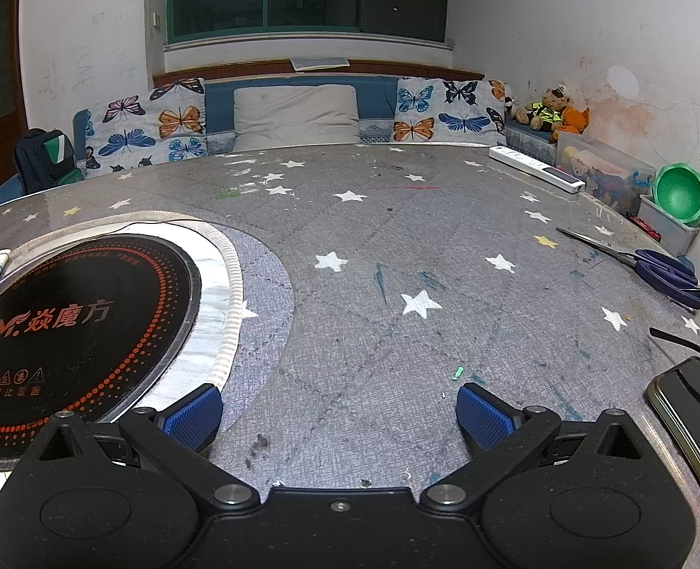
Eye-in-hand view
Question: How far is the spot at pixel (434,69) from me, looking through this camera?
Answer: about 6.6 feet

Question: Range to the spot at pixel (450,86)?
Answer: about 5.5 feet

Question: How far does the spot at pixel (564,158) lie from the point of view of this shot?
Answer: about 4.4 feet

Question: Please tell me the depth of the spot at pixel (334,155) as seen from the camera.
Answer: about 1.5 feet

Question: Depth to the spot at pixel (291,143), please.
Answer: about 5.0 feet

